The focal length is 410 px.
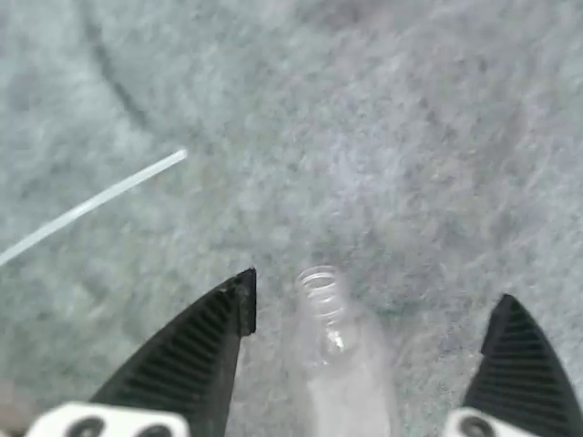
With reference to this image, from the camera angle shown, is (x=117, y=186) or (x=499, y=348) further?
(x=117, y=186)

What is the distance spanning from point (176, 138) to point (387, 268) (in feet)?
0.346

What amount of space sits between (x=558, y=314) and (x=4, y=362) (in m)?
0.258

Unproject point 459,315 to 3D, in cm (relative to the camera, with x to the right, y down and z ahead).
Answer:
(7.7, 4.7, 19.9)

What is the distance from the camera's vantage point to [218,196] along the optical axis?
164mm

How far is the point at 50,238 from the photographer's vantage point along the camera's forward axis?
15.8cm

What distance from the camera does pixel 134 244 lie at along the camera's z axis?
164mm

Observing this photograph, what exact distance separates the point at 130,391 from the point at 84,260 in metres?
0.097

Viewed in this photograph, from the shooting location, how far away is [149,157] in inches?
6.12

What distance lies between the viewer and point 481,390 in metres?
0.085

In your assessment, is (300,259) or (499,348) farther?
(300,259)

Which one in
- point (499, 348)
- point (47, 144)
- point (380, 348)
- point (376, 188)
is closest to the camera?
point (499, 348)

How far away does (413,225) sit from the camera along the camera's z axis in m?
0.182

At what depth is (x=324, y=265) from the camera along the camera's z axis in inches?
7.08

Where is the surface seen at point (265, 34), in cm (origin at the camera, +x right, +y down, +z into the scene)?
(-1.3, -6.7, 15.0)

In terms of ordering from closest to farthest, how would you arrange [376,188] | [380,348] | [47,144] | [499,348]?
[499,348] → [47,144] → [376,188] → [380,348]

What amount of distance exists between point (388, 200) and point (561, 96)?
0.087 m

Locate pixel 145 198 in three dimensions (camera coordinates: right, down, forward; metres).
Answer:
(-0.060, -0.008, 0.160)

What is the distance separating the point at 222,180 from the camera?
0.533 feet

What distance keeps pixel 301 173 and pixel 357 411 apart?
0.124 metres

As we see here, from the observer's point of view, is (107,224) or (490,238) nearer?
(107,224)

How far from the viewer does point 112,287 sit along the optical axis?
16.8 cm

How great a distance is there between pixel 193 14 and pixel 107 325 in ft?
0.417
